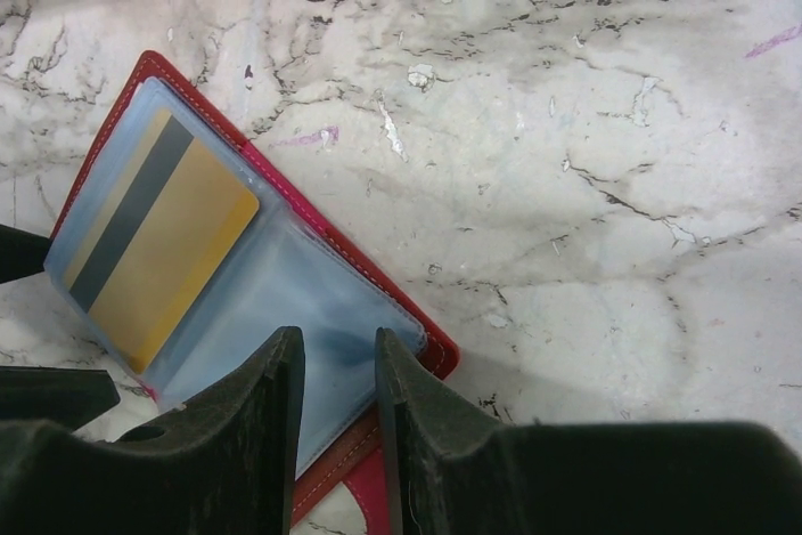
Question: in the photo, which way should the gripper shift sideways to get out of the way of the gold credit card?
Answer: right

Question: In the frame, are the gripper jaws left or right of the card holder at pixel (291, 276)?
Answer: right

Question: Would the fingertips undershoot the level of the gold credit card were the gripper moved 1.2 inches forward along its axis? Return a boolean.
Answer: True

